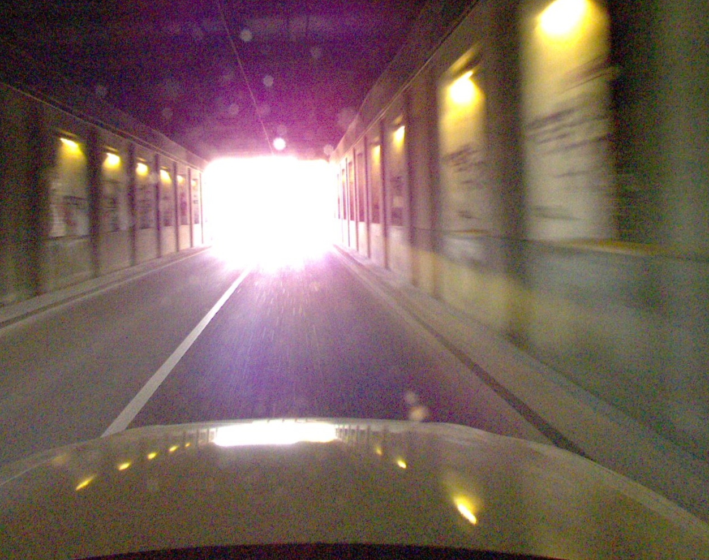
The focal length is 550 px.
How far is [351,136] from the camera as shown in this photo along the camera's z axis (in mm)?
20230

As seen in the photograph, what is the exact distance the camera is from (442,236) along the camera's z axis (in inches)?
337

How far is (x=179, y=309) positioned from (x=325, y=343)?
3358mm

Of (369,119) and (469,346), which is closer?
(469,346)

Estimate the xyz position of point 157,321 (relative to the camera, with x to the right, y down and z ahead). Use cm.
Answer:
(-290, 58, 786)

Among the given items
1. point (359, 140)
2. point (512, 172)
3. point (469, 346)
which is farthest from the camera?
point (359, 140)

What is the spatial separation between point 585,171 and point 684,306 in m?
2.30

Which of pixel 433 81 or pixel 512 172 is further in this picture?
pixel 433 81

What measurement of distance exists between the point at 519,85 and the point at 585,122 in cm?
69

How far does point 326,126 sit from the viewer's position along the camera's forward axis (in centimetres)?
1928

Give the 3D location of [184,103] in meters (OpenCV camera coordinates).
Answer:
(-5.08, -5.16, 15.36)

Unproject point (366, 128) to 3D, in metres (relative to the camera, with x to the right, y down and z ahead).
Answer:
(0.34, -4.75, 17.02)

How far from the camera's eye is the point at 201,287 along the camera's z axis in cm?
1141

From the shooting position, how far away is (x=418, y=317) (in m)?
7.99

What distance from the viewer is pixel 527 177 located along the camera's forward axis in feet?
17.9

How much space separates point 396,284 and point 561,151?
6067 mm

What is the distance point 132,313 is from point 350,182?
48.4 feet

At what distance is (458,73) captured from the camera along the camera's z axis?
26.2ft

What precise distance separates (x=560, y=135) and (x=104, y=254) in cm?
1182

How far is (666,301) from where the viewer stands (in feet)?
11.8

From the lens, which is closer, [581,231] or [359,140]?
[581,231]

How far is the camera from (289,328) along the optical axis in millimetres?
7300

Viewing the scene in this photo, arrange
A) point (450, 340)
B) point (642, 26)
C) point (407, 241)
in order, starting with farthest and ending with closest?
point (407, 241)
point (450, 340)
point (642, 26)
